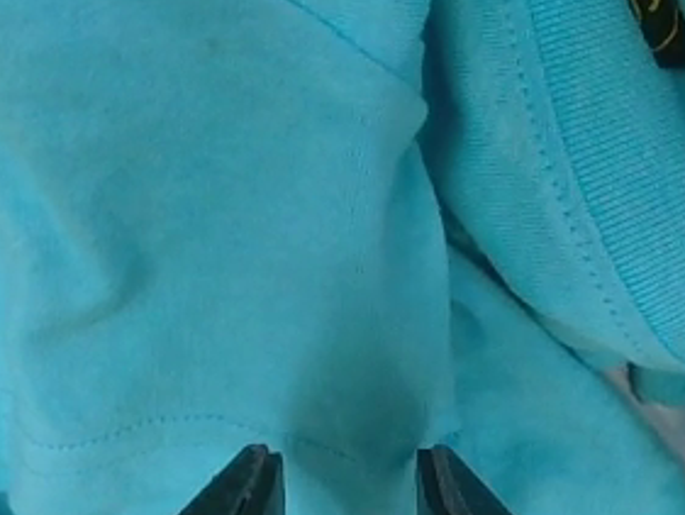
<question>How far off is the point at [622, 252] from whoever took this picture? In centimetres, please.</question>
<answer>That's 13.0 centimetres.</answer>
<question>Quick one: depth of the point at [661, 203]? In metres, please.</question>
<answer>Somewhere near 0.127 metres.</answer>
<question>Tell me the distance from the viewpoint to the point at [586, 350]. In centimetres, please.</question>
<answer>The depth is 15.3 centimetres.</answer>
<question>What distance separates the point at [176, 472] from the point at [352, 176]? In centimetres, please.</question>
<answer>They're about 6.7 centimetres apart.</answer>
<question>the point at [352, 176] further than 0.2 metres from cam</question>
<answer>No</answer>
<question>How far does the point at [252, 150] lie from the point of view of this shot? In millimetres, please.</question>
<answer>Roughly 122 millimetres.</answer>
